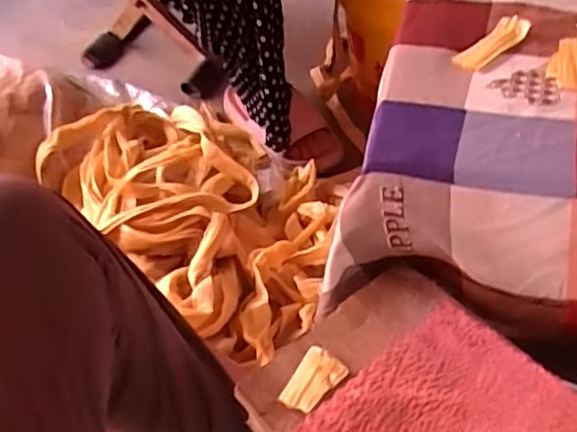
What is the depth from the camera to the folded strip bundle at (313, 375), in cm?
42.3
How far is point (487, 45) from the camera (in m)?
0.496
